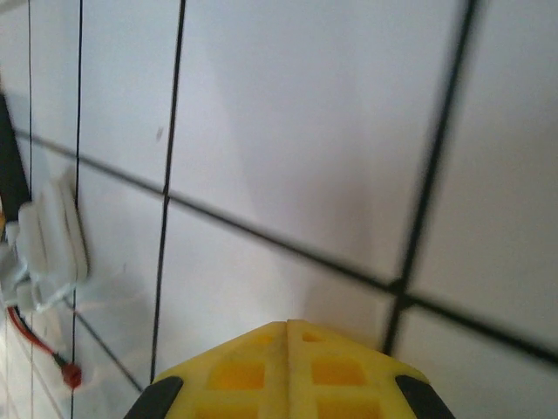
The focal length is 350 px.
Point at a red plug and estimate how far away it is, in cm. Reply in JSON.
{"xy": [71, 370], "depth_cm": 22.3}
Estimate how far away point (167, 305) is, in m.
0.147
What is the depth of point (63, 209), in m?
0.202
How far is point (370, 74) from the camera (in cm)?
8.0
